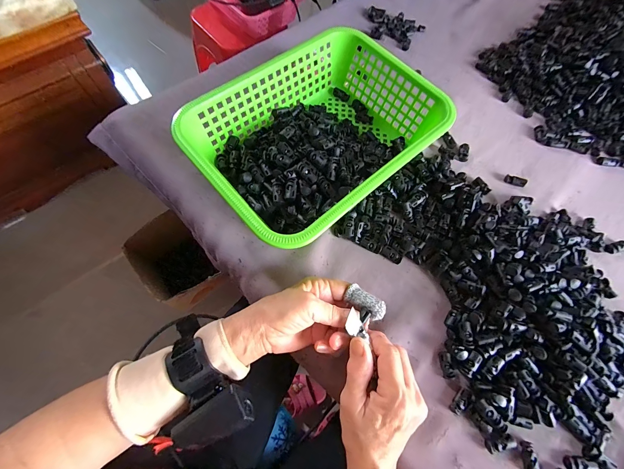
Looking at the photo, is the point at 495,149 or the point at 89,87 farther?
the point at 89,87

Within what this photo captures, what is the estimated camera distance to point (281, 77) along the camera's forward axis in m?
0.382

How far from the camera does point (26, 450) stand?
217 mm

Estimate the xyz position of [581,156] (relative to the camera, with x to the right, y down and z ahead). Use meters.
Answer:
(0.413, -0.119, 0.432)

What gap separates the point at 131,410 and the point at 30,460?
71mm

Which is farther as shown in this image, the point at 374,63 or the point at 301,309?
the point at 374,63

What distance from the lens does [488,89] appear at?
1.573 feet

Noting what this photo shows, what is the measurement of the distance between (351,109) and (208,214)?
0.270 meters

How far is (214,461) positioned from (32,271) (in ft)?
3.603

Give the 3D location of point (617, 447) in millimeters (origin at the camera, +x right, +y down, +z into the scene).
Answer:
(318, 221, 294)

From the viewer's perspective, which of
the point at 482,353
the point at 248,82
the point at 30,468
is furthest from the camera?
the point at 248,82

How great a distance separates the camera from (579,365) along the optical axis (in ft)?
0.948

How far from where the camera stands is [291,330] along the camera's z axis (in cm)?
26.7

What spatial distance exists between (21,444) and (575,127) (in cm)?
76.1

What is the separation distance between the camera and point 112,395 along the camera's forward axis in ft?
0.775

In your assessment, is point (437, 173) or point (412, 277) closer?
point (412, 277)

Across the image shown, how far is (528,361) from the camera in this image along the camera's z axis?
30.0 cm

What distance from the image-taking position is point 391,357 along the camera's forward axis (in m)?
0.256

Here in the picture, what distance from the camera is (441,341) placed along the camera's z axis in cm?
31.8

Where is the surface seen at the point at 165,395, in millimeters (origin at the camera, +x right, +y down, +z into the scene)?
(-128, 141, 248)

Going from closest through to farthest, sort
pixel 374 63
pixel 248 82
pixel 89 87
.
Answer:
pixel 248 82
pixel 374 63
pixel 89 87

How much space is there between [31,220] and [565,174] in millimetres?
1352

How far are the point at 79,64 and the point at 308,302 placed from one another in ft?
2.853
